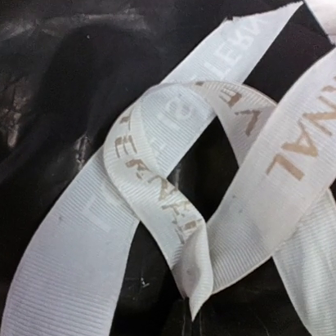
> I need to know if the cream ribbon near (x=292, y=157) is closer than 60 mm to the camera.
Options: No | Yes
No
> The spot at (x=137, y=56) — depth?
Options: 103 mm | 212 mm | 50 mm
103 mm
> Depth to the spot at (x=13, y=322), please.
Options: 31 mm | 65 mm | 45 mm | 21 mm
65 mm
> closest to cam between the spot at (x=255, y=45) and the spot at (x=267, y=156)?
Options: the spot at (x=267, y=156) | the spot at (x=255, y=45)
the spot at (x=267, y=156)
